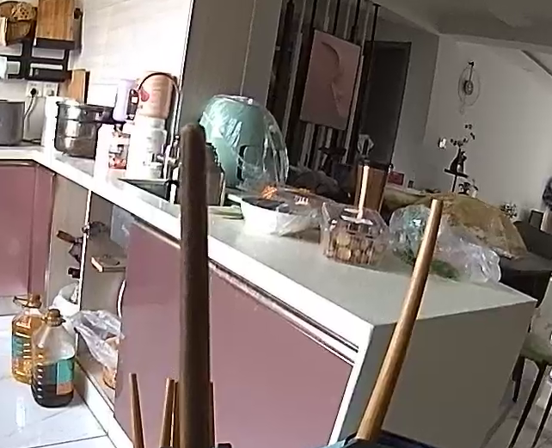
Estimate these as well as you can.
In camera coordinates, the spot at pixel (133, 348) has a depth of 1.36m.
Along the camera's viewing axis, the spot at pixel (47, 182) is 2.00m out.
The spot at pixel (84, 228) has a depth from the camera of 1.68m.
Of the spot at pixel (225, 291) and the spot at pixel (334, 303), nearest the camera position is the spot at pixel (334, 303).
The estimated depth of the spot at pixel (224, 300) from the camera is 1.00m.
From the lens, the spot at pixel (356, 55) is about 3.78m away.
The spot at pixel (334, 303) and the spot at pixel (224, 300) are 0.30m apart.
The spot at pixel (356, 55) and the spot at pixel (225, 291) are 3.18m apart.
